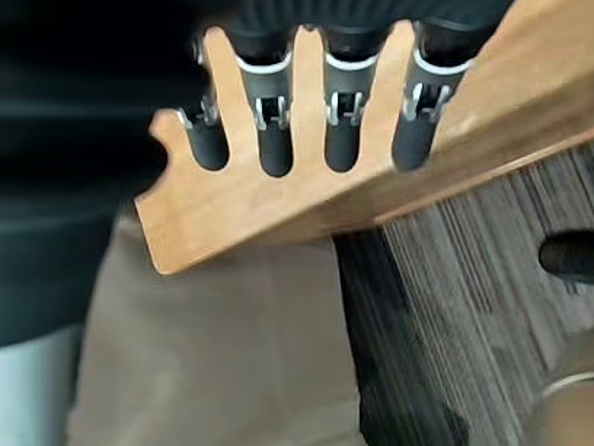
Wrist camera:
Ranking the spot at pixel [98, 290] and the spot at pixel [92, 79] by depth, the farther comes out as the spot at pixel [98, 290].
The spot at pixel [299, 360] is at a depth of 54.4cm.
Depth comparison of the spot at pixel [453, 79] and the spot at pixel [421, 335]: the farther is the spot at pixel [421, 335].
